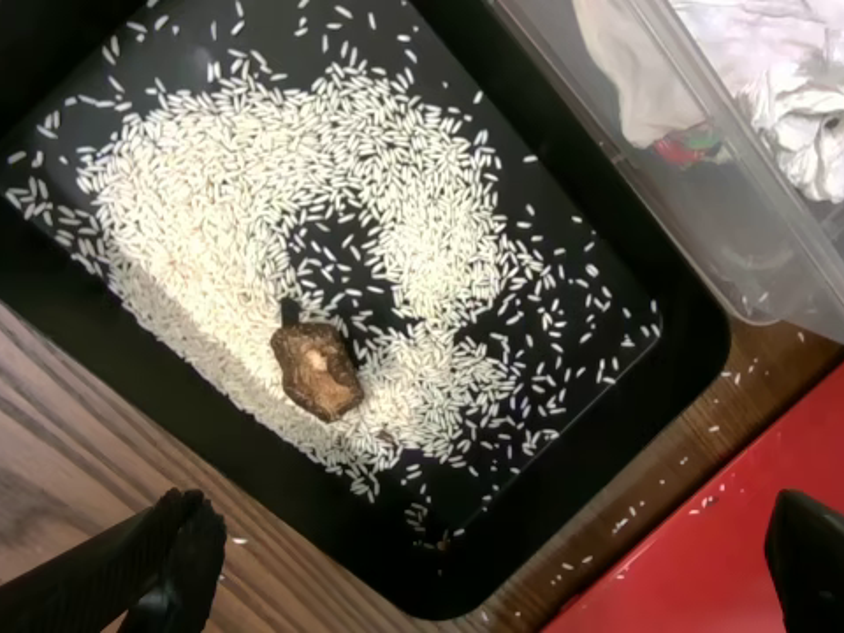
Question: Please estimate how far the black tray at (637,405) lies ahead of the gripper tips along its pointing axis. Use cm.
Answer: The black tray at (637,405): 14.9 cm.

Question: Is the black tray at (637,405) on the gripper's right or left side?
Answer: From what I can see, right.

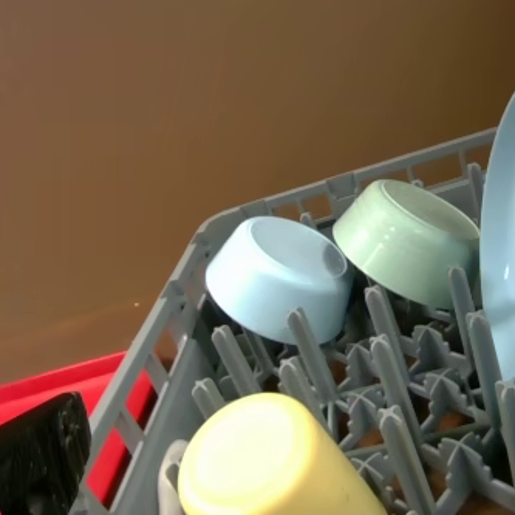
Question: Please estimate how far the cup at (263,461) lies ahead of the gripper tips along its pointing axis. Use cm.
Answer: The cup at (263,461): 6.3 cm.

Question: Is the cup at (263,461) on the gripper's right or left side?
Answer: From what I can see, left.

